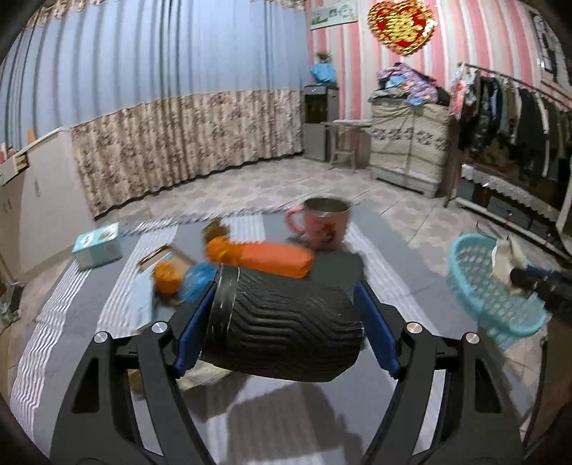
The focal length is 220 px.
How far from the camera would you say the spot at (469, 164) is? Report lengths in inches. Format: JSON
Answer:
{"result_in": 55.1}
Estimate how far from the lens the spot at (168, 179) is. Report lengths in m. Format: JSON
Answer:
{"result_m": 2.061}
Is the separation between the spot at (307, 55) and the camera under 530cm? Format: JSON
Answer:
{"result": true}
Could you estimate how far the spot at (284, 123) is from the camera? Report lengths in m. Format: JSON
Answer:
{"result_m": 2.703}
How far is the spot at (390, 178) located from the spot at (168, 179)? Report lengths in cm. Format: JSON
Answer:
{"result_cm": 228.2}
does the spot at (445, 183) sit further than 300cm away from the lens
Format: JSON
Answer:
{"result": false}
